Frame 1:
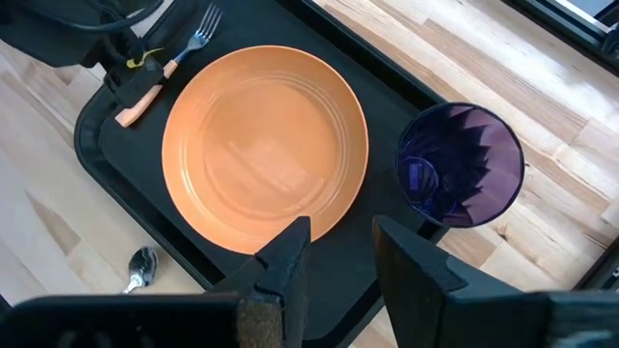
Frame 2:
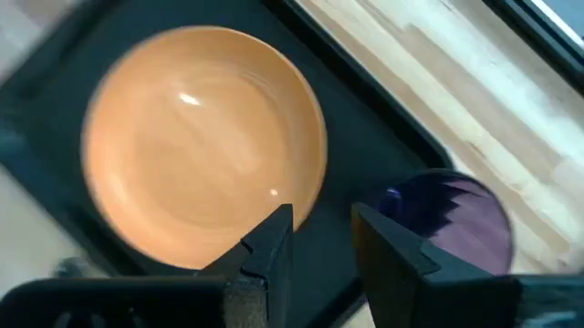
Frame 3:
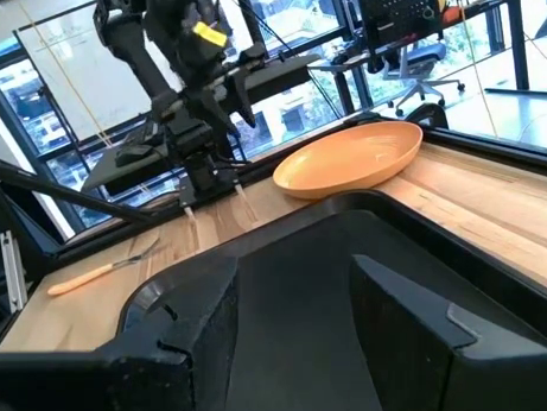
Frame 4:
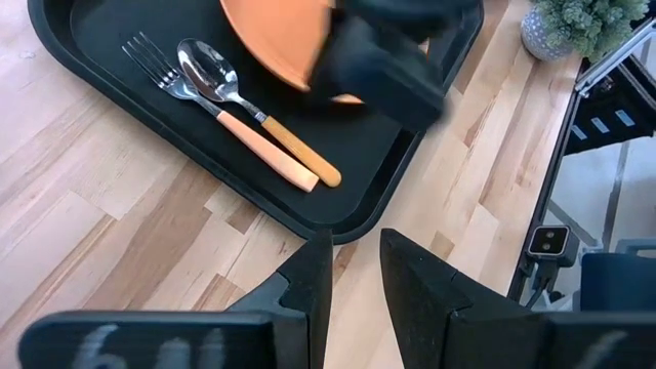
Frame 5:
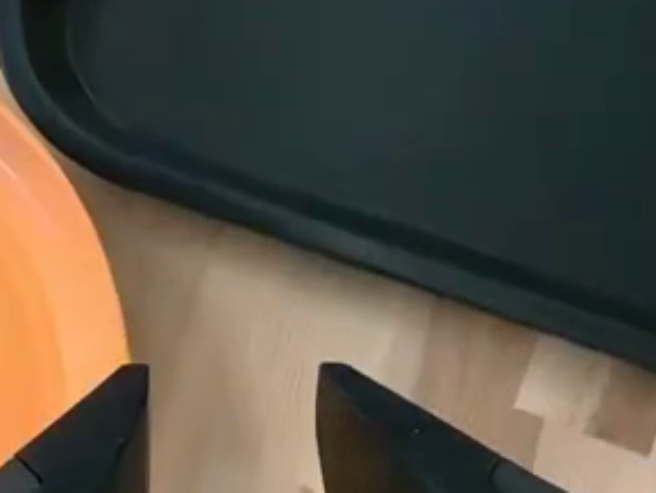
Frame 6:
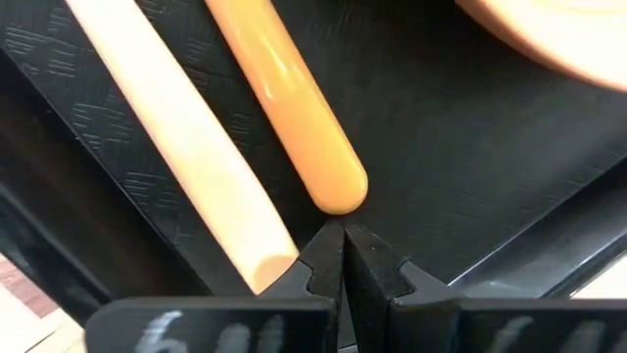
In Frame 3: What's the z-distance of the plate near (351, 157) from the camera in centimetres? Approximately 69.8 centimeters.
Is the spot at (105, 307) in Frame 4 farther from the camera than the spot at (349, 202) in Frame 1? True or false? False.
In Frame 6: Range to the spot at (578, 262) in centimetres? Approximately 12.2 centimeters.
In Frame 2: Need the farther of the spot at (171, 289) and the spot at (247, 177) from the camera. The spot at (247, 177).
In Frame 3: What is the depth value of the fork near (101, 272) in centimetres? Approximately 63.4 centimeters.
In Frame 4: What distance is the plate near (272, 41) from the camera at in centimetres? Approximately 34.5 centimeters.
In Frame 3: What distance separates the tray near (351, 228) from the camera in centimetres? Approximately 48.5 centimeters.
